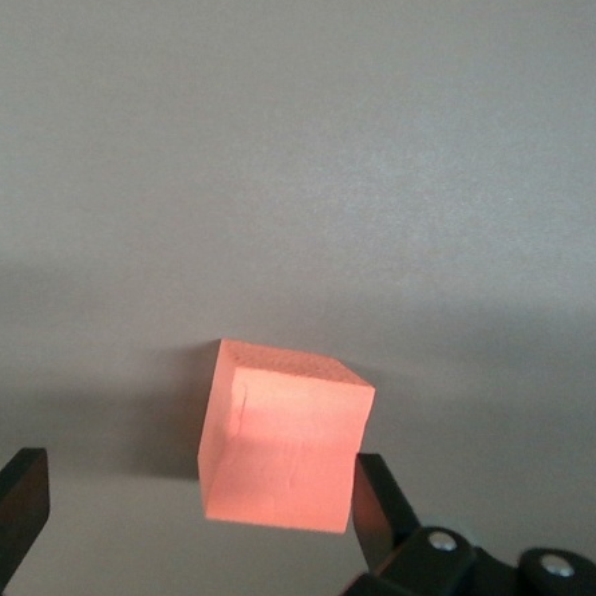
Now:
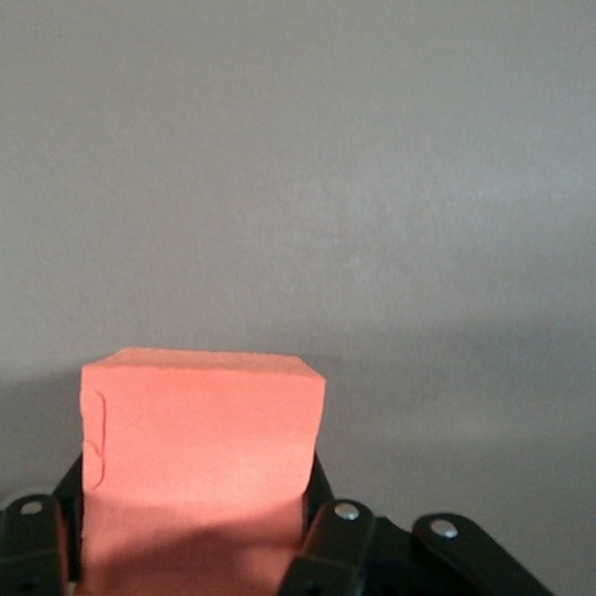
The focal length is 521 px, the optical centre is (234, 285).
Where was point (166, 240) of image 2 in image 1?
[271, 242]
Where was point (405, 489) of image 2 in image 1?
[405, 448]
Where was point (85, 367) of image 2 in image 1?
[239, 345]
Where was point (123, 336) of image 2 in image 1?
[228, 308]
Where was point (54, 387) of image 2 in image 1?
[172, 337]
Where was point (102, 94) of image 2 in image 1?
[241, 118]
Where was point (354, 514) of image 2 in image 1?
on the gripper
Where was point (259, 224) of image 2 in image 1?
[341, 241]
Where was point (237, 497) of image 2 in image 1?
[318, 441]
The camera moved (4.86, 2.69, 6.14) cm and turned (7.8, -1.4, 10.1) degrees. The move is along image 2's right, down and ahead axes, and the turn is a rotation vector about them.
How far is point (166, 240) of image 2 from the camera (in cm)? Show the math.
Same point in image 1: (271, 242)
Lens distortion: small
Without the rotation = (271, 242) rotated by (-7.8, 1.4, -10.1) degrees = (282, 306)
Shift in x = 282 - 166 = 116 px
Pixels from centre = 282 - 234 = 48 px
Depth = (focal length * move right - pixels from centre * move ahead) / shift = (521 * 4.86 - 48 * 6.14) / 116 = (2532.06 - 294.72) / 116 = 2237.34 / 116 = 19.3 cm
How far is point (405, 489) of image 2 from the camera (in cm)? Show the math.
Same point in image 1: (405, 448)
Lens distortion: small
Without the rotation = (405, 448) rotated by (-7.8, 1.4, -10.1) degrees = (462, 495)
Shift in x = 462 - 405 = 57 px
Pixels from centre = 462 - 234 = 228 px
Depth = (focal length * move right - pixels from centre * move ahead) / shift = (521 * 4.86 - 228 * 6.14) / 57 = (2532.06 - 1399.92) / 57 = 1132.14 / 57 = 19.9 cm
